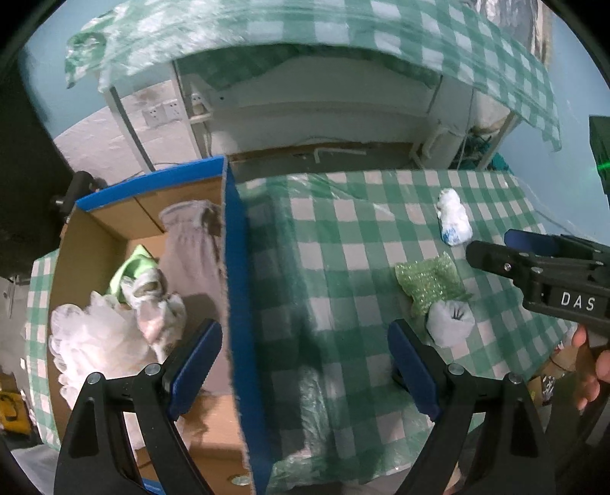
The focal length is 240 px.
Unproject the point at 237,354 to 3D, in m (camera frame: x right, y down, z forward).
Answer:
(-0.044, 0.066, 0.143)

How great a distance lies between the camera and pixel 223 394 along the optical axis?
0.679 feet

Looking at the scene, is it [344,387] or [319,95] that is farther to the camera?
[319,95]

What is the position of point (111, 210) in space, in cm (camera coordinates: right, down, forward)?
(-24.2, -5.8, 21.7)

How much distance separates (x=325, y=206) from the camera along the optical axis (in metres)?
0.306

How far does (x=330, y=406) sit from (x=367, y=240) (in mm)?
203

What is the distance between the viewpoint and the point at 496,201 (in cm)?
35.1

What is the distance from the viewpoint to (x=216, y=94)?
0.585 meters

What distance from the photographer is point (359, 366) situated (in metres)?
0.218

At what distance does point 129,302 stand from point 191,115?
68.7 cm

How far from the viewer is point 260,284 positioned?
0.846 ft

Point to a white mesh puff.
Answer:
[95, 342]

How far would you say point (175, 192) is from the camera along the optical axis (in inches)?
8.79

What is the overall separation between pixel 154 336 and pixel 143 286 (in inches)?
2.75

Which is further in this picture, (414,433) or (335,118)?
(335,118)

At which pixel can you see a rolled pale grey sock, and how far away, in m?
[450,323], 0.211 m

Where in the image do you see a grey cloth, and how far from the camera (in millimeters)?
[194,244], 218 millimeters

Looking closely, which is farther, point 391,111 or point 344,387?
point 391,111

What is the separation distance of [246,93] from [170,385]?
0.799m

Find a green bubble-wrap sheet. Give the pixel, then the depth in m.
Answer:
[426, 281], 0.264 m

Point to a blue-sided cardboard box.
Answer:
(236, 265)

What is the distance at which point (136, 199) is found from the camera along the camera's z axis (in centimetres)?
21.7
